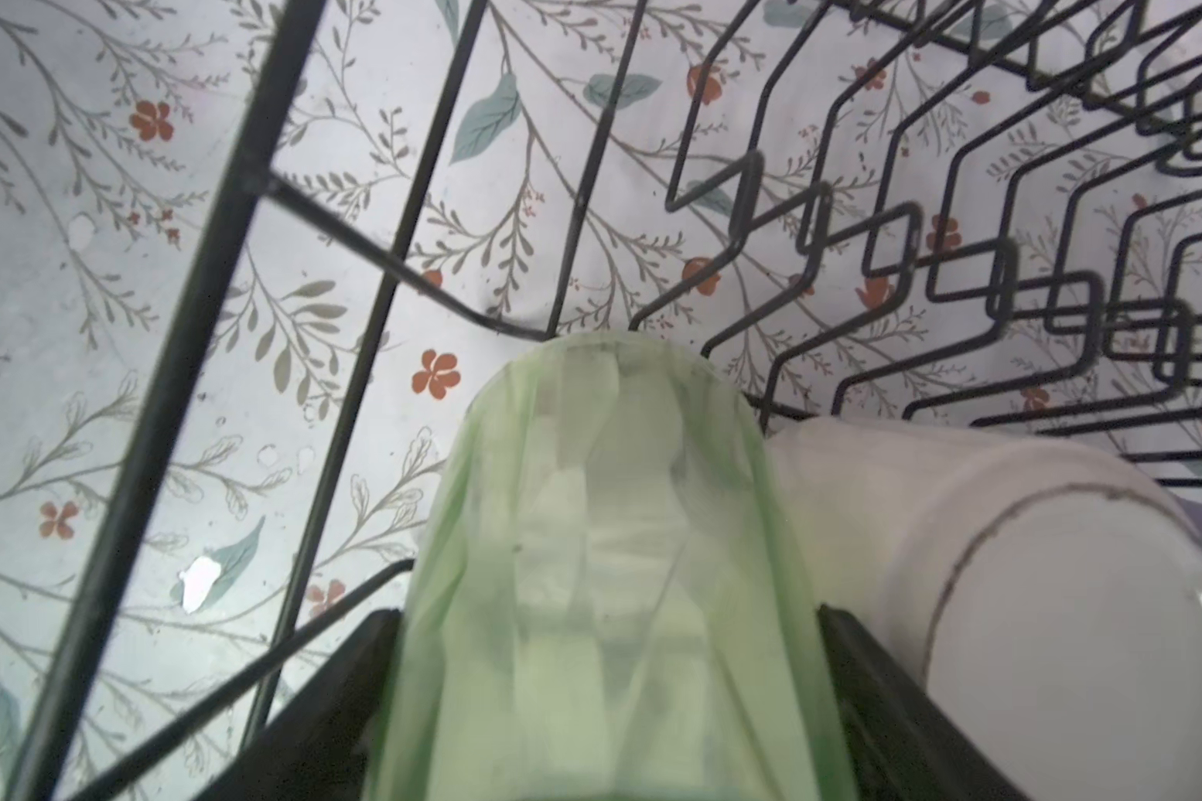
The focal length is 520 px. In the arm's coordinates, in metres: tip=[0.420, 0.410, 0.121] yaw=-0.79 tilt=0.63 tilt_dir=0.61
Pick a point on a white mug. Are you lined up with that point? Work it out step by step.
White mug: pixel (1039, 592)
Where the gripper would land, going straight down: (573, 536)
Offset right in the picture ~ 0.078 m
Offset up in the picture ~ 0.009 m (as if seen from straight overhead; perspective puts the point's pixel below the landing spot)
Picture right, in the arm's axes = (cos(yaw), sin(yaw)) = (cos(-0.79), sin(-0.79)) = (0.704, -0.710)
Picture up, in the arm's axes = (-sin(yaw), cos(yaw)) = (0.710, 0.704)
Move = offset right * picture right + offset up * picture up = 0.078 * (0.704, -0.710) + 0.009 * (0.710, 0.704) = (0.061, -0.049) m
Goal = tip + move = (0.420, 0.410) + (0.061, -0.049) = (0.481, 0.361) m
Length of the move = sqrt(0.061**2 + (-0.049)**2) = 0.078 m
Lined up (within 0.02 m)? 0.078 >= 0.02, so no
